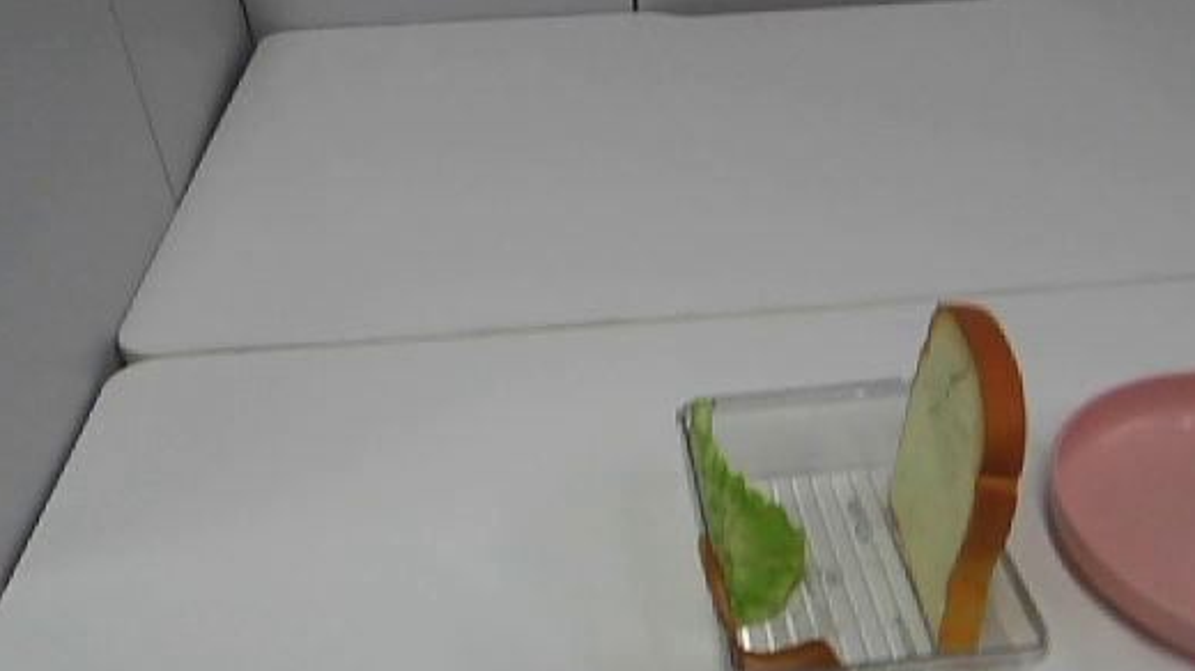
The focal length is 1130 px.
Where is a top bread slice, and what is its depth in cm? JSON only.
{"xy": [964, 435], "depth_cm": 47.9}
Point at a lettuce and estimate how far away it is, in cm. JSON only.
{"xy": [759, 545], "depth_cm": 56.9}
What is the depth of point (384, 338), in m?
0.728
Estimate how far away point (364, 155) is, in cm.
93.5
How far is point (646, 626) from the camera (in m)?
0.539
